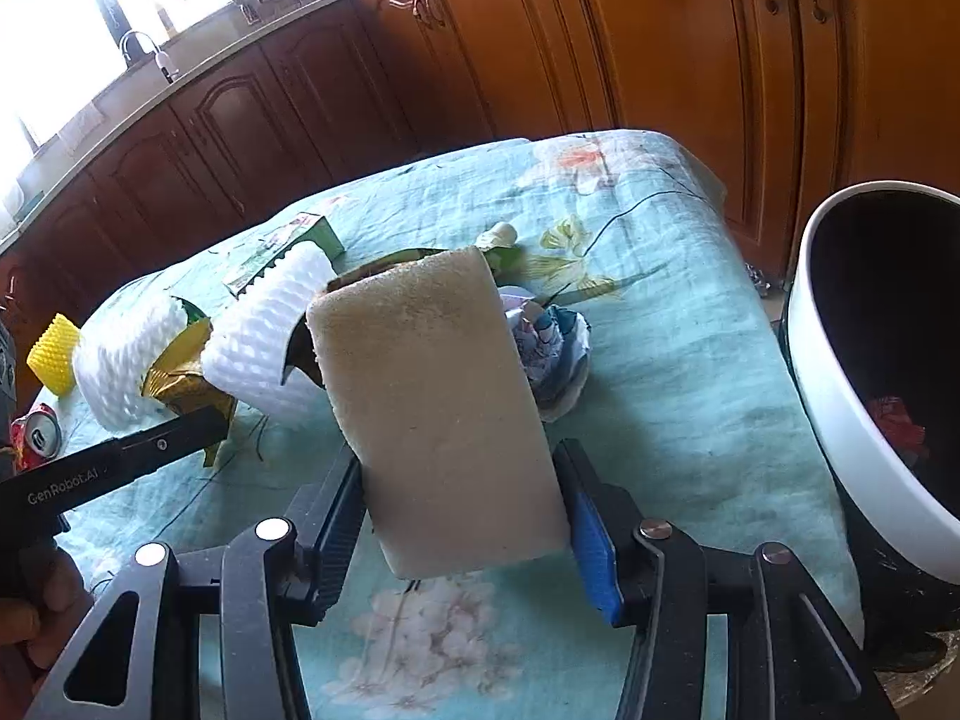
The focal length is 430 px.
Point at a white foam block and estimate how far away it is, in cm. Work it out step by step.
Pixel: (437, 407)
Endpoints: (353, 451), (531, 391)
Apparent span = √((531 - 353)² + (451 - 391)²) = 188 px
Physical span ≈ 4.3 cm
Depth = focal length · physical span / apparent span = 430 · 4.3 / 188 = 9.8 cm
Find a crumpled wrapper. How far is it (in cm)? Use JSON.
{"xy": [553, 355], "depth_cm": 14.8}
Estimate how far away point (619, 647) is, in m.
0.09
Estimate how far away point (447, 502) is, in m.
0.09
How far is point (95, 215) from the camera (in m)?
1.01
